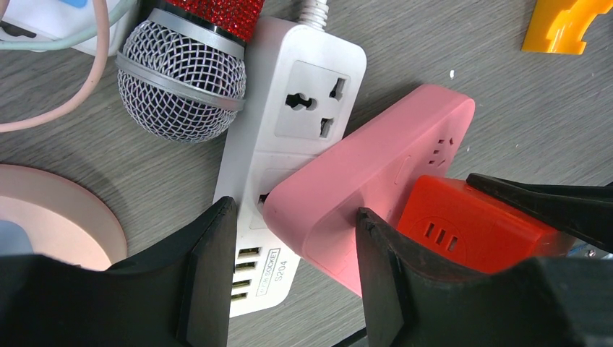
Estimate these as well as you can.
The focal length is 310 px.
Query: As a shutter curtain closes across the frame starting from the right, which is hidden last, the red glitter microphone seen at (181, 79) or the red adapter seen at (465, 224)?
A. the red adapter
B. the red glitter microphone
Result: B.
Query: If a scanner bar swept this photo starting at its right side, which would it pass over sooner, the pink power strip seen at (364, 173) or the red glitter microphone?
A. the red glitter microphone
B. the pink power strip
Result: B.
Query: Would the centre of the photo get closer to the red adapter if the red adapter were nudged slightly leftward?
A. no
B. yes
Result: B.
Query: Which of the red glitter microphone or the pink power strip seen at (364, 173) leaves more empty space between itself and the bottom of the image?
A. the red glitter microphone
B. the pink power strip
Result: A.
